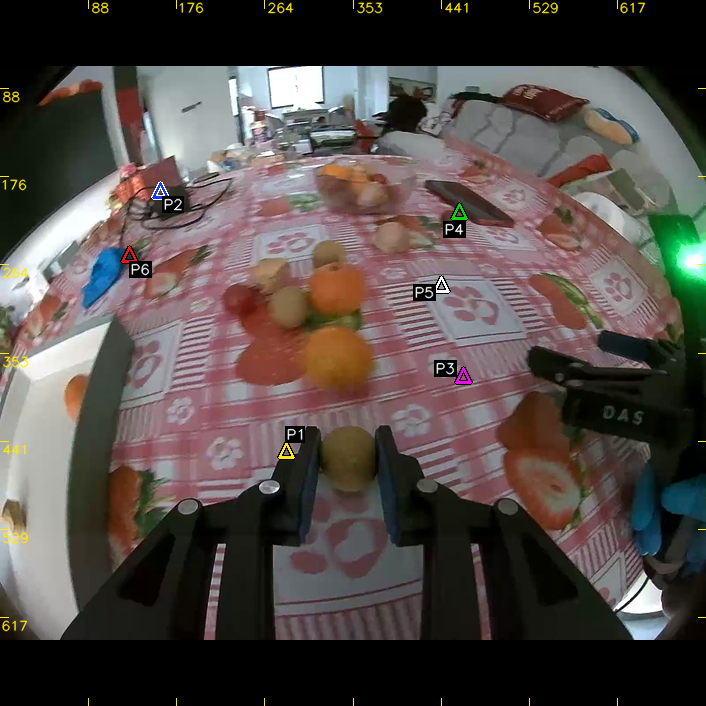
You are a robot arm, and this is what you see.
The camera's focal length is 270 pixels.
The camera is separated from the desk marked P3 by 6in.
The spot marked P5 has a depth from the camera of 8in.
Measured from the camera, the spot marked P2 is 63in away.
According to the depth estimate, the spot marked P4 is 12in from the camera.
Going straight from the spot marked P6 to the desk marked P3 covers 17in.
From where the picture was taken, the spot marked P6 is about 10in away.
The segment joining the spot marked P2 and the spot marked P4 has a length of 103in.
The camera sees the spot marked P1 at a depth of 5in.
